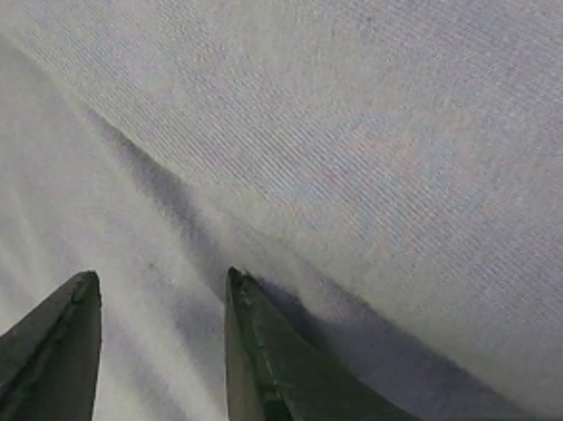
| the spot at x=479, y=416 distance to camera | 121 millimeters |
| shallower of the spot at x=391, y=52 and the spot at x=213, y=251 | the spot at x=391, y=52 |
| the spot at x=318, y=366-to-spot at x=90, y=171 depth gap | 81 millimeters |
